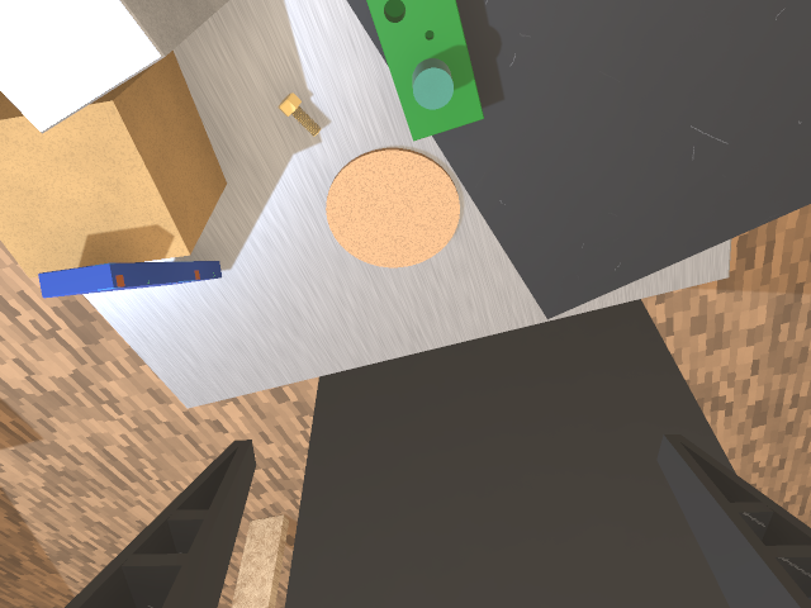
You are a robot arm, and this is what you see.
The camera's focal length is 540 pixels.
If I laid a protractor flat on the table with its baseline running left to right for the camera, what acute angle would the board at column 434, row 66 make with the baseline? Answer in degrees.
72
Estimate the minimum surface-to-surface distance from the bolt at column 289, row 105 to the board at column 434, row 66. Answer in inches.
2.2
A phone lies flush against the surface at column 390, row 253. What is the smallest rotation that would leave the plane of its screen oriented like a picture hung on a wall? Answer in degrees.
90
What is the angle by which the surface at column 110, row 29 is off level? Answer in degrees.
0
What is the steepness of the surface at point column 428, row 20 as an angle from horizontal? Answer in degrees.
0
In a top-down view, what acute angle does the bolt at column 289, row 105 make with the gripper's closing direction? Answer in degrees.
50
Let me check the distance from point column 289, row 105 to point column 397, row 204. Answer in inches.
3.9
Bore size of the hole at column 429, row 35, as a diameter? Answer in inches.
0.2
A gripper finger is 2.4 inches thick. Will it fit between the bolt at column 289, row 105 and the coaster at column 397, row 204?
no
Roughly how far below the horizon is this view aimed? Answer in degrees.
50
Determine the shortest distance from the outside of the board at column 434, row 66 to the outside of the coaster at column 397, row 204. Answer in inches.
0.5
